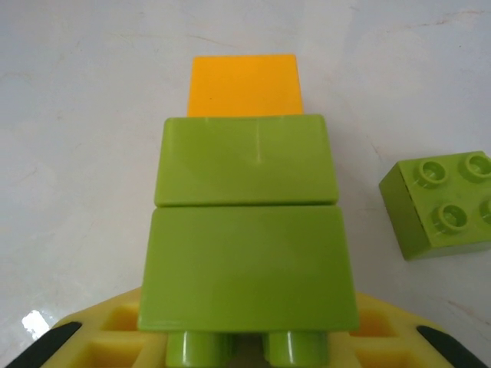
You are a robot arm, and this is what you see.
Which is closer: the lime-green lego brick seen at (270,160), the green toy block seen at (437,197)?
The lime-green lego brick.
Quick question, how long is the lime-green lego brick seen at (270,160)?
About 3.7 centimeters.
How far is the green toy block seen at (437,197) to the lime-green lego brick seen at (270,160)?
About 6.9 centimeters.
